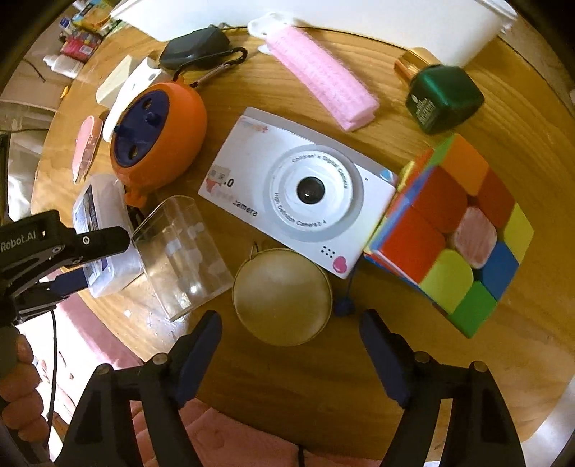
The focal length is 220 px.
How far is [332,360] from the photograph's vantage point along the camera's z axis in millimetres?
117

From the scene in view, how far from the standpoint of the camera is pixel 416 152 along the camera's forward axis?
3.88 inches

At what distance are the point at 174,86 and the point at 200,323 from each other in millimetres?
131

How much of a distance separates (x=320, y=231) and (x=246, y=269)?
4.2 centimetres

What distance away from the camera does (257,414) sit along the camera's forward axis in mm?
130

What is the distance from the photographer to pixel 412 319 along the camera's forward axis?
10.7cm

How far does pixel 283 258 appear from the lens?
104 mm

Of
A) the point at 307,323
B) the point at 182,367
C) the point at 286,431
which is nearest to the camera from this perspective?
the point at 182,367

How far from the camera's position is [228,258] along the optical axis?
0.122 m

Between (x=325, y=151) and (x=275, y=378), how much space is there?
0.427 ft

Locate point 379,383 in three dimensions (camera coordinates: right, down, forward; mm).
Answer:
(55, 80, 113)

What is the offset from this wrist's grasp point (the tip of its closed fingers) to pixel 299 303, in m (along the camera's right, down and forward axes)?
(0.003, -0.012, -0.023)

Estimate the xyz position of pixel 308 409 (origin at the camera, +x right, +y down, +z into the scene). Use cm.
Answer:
(1.1, 10.5, 12.3)

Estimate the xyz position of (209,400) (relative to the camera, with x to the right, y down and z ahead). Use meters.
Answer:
(-0.064, 0.115, 0.138)

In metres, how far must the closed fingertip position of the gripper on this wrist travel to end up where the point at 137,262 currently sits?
0.116

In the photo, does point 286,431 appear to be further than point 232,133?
Yes

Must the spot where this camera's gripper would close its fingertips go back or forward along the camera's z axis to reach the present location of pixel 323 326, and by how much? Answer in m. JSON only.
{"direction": "back", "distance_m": 0.022}

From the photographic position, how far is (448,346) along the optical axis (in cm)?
10.4

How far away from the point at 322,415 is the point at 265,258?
0.375 ft

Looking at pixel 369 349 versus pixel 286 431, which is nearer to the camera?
pixel 369 349

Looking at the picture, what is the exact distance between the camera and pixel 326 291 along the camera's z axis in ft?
0.339

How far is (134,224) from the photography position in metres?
0.131

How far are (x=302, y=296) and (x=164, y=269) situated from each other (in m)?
0.080

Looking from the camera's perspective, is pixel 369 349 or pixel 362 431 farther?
pixel 362 431

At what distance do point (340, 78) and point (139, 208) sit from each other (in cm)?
15.3

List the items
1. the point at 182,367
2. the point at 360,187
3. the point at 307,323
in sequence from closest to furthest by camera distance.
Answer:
the point at 182,367 < the point at 360,187 < the point at 307,323

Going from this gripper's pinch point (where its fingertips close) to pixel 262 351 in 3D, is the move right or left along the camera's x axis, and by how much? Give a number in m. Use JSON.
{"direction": "left", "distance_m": 0.019}
